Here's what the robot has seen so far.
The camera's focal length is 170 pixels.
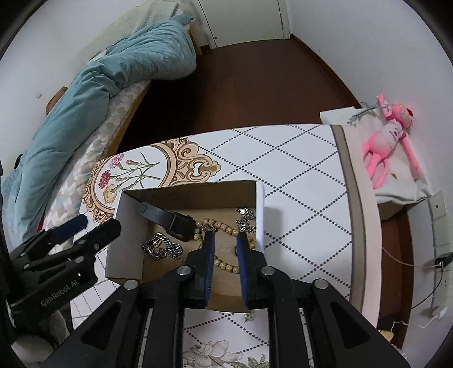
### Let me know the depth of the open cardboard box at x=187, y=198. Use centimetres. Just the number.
20.8

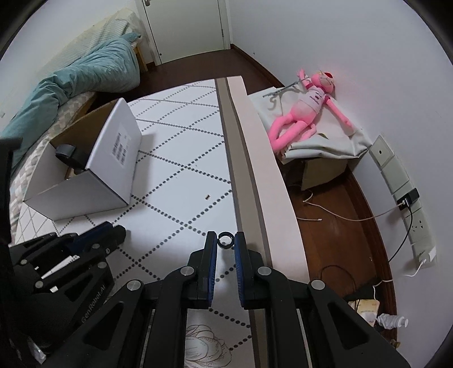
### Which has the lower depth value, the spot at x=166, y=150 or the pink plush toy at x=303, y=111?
spot at x=166, y=150

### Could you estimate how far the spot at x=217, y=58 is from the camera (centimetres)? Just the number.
141.7

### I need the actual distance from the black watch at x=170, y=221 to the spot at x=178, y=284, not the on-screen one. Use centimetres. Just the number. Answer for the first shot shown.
13.7

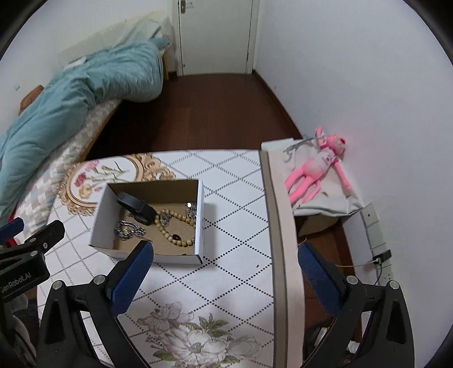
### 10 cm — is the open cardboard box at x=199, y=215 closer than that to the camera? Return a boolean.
False

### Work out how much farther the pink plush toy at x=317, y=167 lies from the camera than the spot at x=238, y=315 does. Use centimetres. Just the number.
43.5

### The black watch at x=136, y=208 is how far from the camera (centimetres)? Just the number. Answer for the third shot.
26.3

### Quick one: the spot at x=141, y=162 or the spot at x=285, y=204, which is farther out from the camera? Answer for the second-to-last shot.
spot at x=141, y=162

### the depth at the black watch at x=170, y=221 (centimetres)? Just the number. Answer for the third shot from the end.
19.4

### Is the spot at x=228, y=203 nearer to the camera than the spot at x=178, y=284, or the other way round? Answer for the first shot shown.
spot at x=178, y=284

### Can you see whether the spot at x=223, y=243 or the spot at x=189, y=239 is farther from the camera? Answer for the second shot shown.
spot at x=189, y=239

